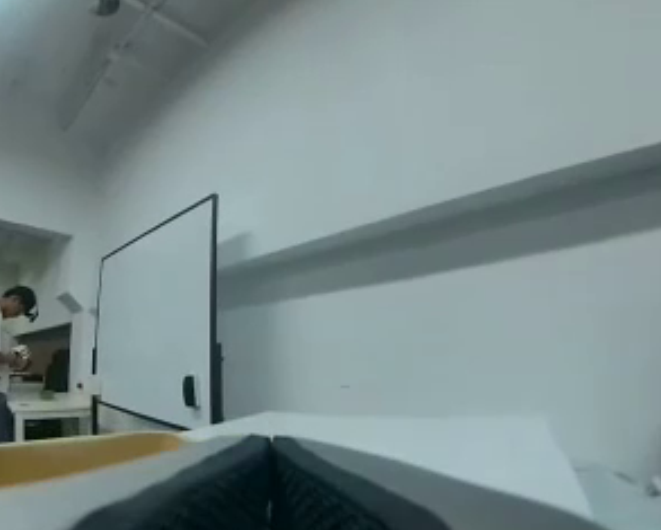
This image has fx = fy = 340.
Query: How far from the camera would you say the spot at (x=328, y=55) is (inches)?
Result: It's 49.8 in away.
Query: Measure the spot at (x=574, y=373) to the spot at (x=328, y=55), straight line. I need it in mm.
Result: 1369 mm
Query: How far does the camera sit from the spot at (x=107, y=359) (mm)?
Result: Maybe 1607 mm.
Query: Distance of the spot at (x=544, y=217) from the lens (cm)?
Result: Maybe 88.8 cm.
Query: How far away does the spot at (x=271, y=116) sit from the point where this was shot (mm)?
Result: Somewhere near 1390 mm.
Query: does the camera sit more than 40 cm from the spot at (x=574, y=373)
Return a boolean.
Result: true
